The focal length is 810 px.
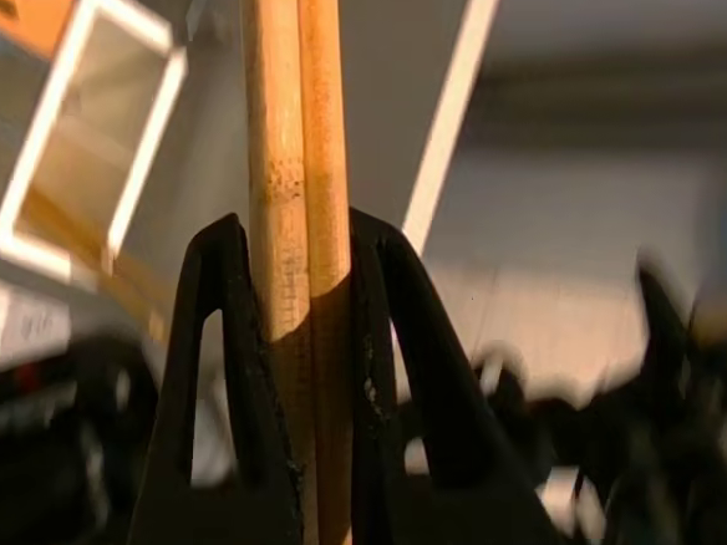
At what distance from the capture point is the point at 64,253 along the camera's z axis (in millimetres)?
454

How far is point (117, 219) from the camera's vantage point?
1.532ft

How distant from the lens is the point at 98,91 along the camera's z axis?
0.476 metres

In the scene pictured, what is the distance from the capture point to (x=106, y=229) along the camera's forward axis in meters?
0.476

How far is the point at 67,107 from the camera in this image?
0.470 meters

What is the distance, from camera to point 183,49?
48.9 cm

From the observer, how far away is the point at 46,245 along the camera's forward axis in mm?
448

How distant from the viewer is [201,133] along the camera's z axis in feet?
1.532

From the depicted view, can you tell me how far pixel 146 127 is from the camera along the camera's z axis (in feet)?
1.577
